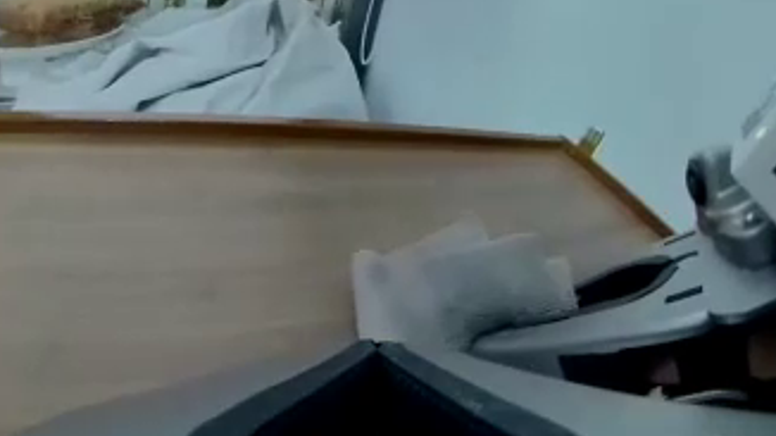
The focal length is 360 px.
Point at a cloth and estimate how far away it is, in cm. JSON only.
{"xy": [455, 284], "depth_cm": 15.2}
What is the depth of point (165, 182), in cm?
21.7
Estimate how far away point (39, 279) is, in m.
0.139
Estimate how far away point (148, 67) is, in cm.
53.4
